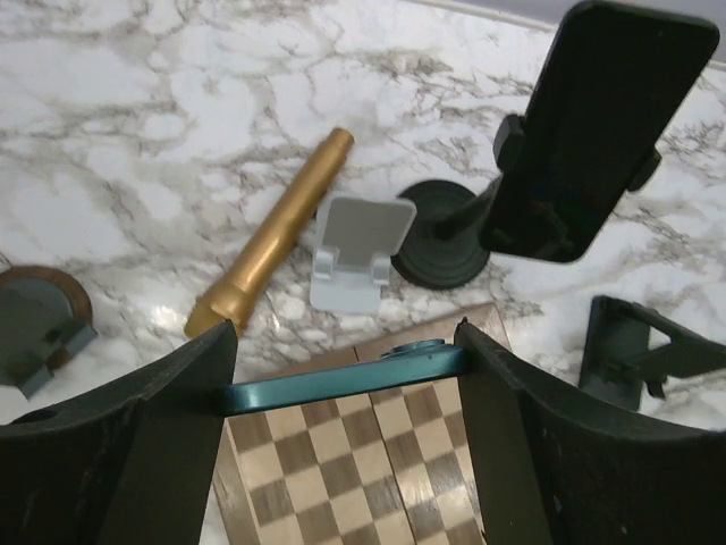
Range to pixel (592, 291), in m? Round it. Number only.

0.47

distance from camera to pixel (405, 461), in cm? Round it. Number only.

39

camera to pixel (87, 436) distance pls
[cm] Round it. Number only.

7

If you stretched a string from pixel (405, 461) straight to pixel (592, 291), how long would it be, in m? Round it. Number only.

0.27

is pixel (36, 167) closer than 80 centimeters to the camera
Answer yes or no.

yes

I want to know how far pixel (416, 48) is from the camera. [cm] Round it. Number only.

47

